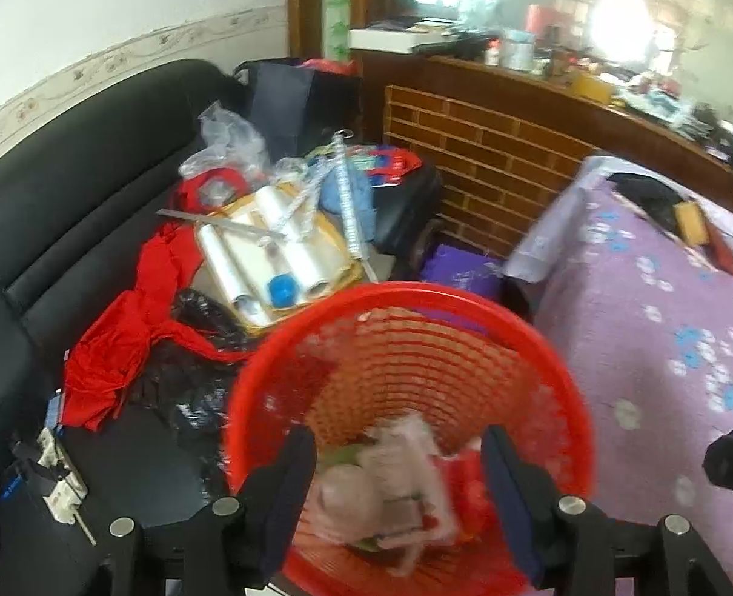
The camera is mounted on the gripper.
Say the depth of the spot at [134, 182]. No need to be exact.

29 in

Need depth of the spot at [683, 207] from the camera. No need to be exact.

14 in

The spot at [221, 198] or the spot at [409, 123]: which one is farther away from the camera?

the spot at [409, 123]

Check which of the spot at [437, 507] and the spot at [341, 68] is farther from the camera.

the spot at [341, 68]

Could you estimate how far the spot at [304, 122] is from the camera? No need to be exact.

35 in

Let me check the distance from the spot at [221, 198] to the spot at [683, 207]. No need to be exact.

34 in

Tell me how far it is between the spot at [341, 68] and the spot at [437, 507]. No need to be exact.

43 in

